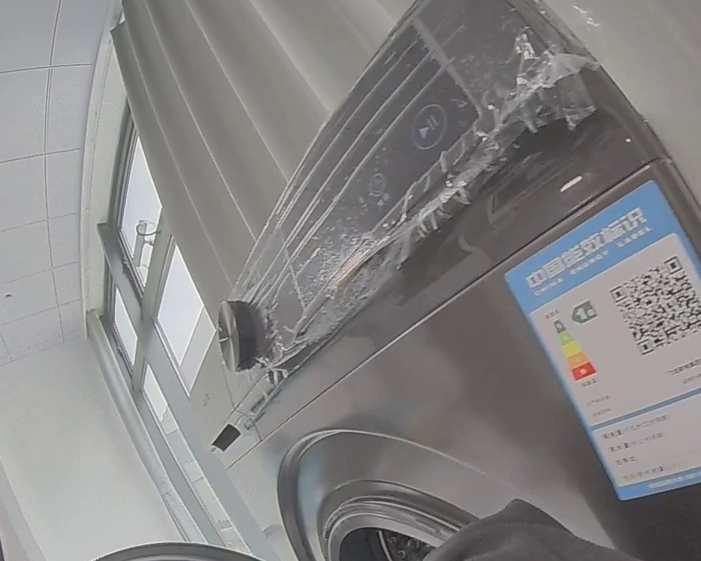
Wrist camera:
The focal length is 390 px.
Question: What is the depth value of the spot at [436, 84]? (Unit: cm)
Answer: 15.5 cm or so.

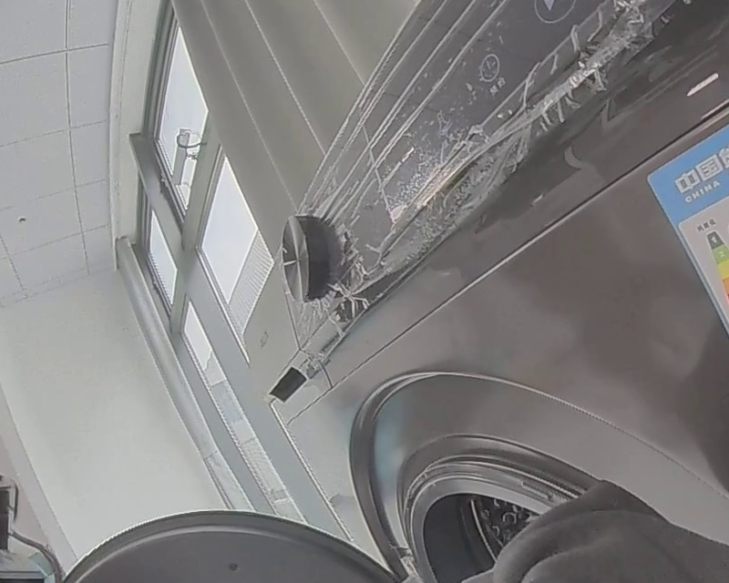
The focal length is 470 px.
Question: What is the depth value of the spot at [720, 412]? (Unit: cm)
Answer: 12.9 cm or so.

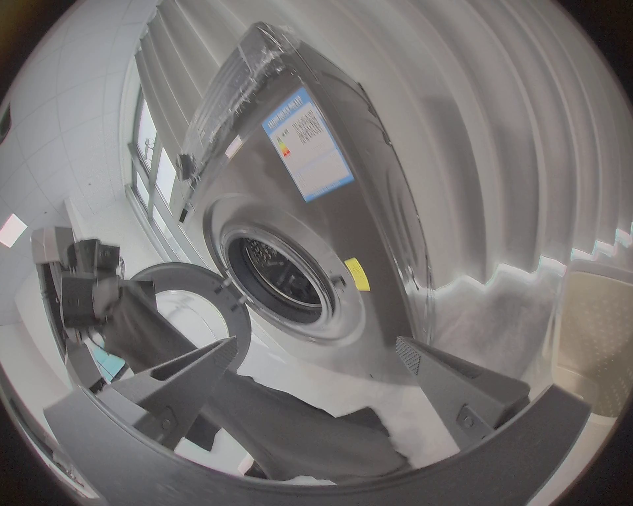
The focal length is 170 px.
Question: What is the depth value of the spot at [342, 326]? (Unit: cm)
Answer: 35.5 cm or so.

